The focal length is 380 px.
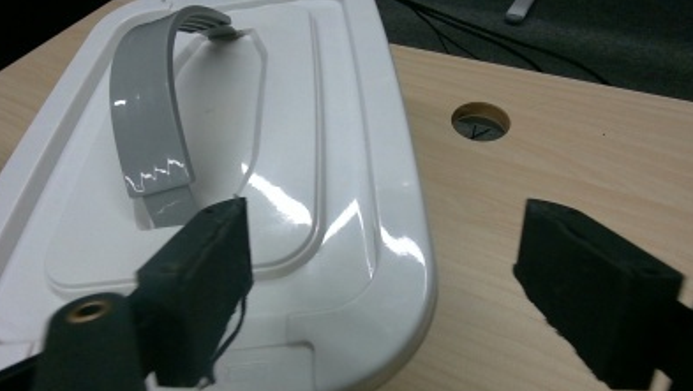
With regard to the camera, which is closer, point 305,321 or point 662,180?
point 305,321

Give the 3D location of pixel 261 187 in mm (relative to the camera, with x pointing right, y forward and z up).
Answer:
(-33, 151, 3)

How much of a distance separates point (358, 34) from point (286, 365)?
165 millimetres

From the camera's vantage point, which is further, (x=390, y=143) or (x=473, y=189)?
(x=473, y=189)

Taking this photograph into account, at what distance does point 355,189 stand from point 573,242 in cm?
8.7

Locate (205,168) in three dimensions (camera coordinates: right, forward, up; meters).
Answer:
(-0.060, 0.164, 0.012)

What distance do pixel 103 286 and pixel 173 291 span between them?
0.316 ft

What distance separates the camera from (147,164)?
15.1cm

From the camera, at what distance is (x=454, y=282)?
0.25 m

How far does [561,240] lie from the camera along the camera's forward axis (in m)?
0.07

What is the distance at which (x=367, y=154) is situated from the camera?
0.15 meters

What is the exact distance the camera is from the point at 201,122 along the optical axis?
7.16 inches

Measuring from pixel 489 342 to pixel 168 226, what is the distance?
7.39 inches

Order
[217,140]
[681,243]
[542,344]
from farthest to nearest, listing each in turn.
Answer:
[681,243], [542,344], [217,140]

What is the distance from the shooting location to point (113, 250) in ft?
0.48

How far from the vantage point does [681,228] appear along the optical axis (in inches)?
10.03

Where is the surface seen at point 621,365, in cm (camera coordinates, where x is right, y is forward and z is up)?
(4.7, 6.5, -2.9)

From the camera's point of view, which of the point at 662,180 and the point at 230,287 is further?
the point at 662,180

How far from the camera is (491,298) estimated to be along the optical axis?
24.0 centimetres

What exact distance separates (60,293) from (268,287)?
0.08 metres

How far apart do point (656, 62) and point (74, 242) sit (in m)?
1.67

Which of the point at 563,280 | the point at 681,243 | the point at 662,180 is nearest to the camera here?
the point at 563,280

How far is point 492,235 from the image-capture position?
0.27 m
